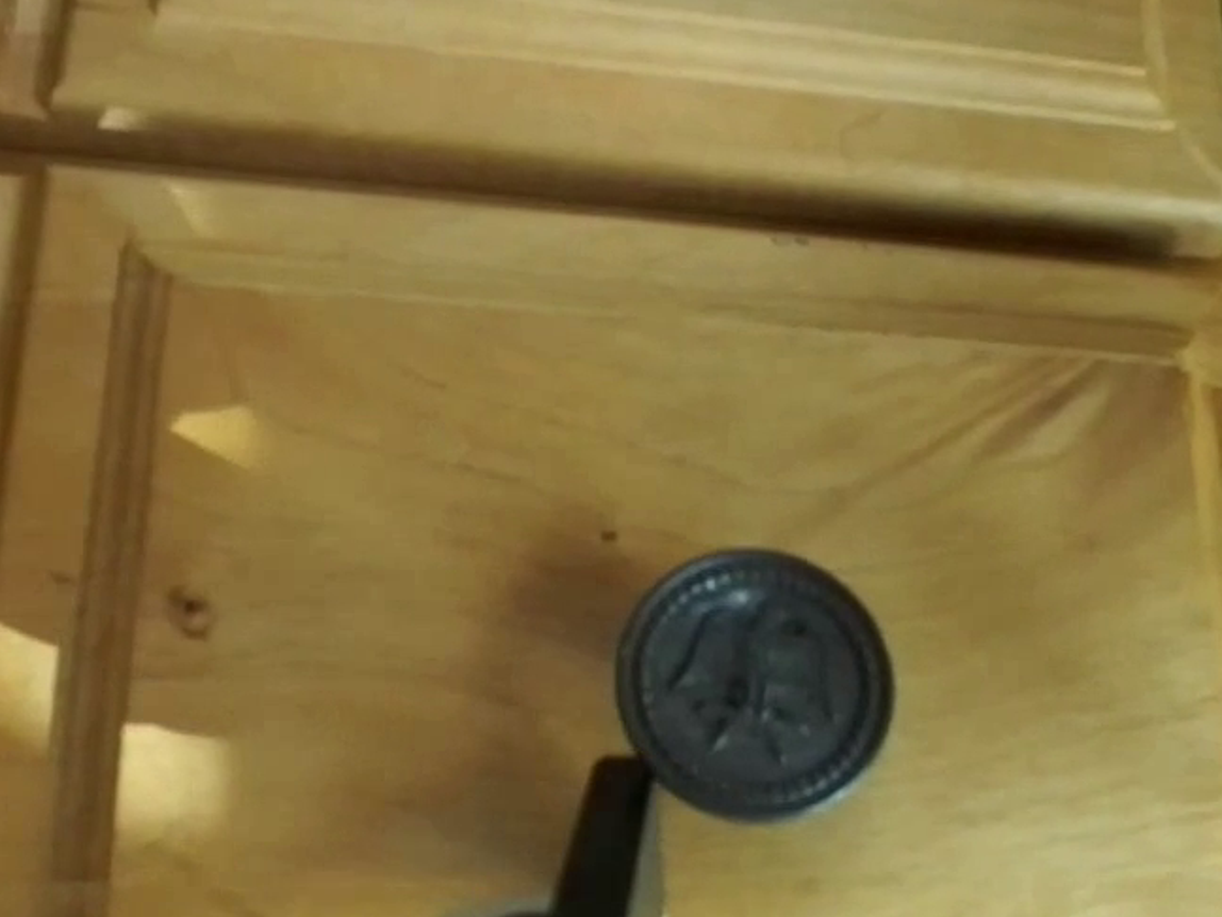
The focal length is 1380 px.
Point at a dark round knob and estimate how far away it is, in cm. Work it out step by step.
Pixel: (755, 674)
Endpoints: (617, 685), (891, 685)
Apparent size = 891 - 617 = 274 px
Physical size ≈ 3.0 cm
Distance from the camera = focal length × physical size / apparent size = 1380 × 3.0 / 274 = 15.1 cm
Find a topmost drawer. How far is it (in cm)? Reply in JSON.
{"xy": [847, 80], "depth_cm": 20.4}
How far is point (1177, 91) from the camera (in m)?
0.217
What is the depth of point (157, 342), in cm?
17.0
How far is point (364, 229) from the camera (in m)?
0.183
